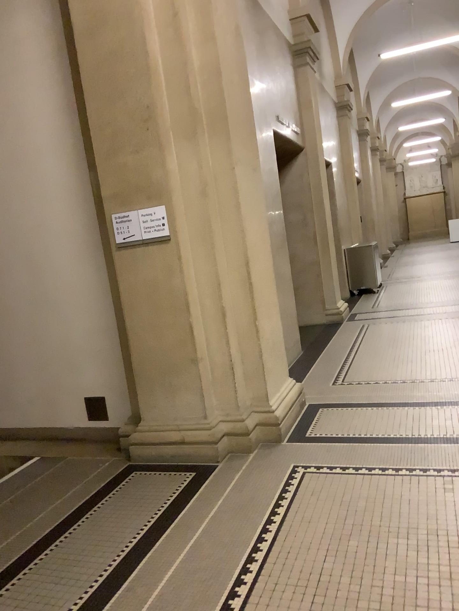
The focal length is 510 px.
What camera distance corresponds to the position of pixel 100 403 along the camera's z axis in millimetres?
4273

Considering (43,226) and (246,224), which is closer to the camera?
(246,224)

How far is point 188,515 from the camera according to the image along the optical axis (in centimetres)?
286

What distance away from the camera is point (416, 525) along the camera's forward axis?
2473 millimetres

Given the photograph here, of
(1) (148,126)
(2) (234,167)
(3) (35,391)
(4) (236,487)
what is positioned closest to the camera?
(4) (236,487)

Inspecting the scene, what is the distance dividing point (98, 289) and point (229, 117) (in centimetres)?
168

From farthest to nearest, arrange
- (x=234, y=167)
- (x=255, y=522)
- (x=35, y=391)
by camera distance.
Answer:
(x=35, y=391)
(x=234, y=167)
(x=255, y=522)

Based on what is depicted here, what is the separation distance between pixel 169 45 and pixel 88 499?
9.98 feet

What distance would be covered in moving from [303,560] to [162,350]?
69.1 inches

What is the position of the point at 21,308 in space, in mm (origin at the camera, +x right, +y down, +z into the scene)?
(-1813, 36, 4426)

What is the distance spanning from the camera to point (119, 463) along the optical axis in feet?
12.4

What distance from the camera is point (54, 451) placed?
13.9 feet

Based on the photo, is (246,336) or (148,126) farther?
(246,336)

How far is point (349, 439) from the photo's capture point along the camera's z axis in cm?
357

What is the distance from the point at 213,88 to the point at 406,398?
9.34 ft

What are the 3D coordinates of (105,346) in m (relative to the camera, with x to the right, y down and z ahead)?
(-1.02, 0.35, 4.16)

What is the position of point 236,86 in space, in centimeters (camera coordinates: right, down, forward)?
(5, -166, 389)

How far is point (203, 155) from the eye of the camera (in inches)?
141

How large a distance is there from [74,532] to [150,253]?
5.91 feet

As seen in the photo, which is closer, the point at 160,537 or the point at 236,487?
the point at 160,537

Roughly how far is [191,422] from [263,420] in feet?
1.72

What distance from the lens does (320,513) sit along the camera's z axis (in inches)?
106

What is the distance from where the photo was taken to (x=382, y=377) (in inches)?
188
